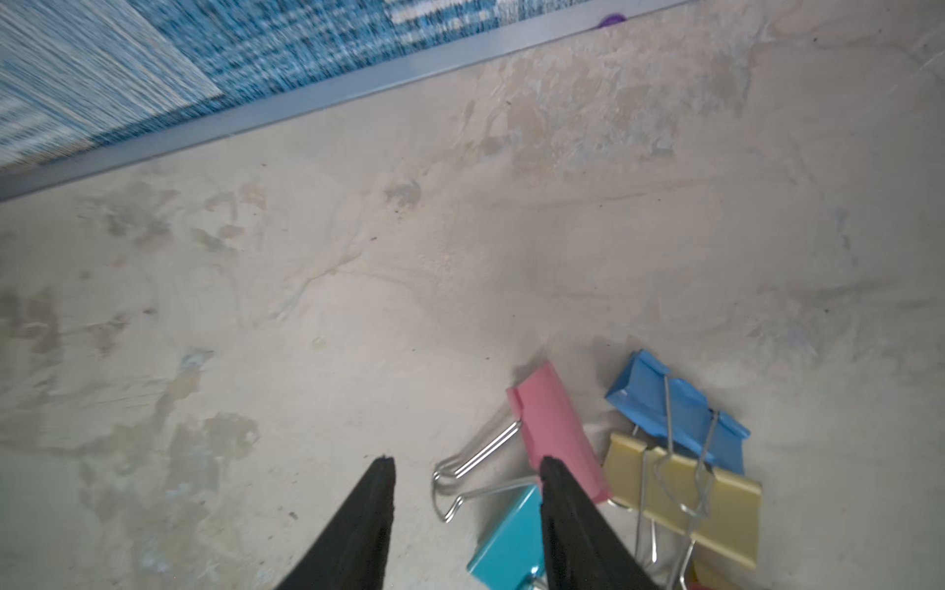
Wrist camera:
How much do the fingers need to go left or right to get in line with the pink clip at 557,434? Use a full sentence. Lining my fingers up with the pink clip at 557,434 takes a sideways move of 36 mm right.
Report the distance the pink clip at 557,434 lies ahead of the fingertips along the gripper's heading. Use a full sentence. The fingertips would come level with the pink clip at 557,434 after a forward move of 34 mm.
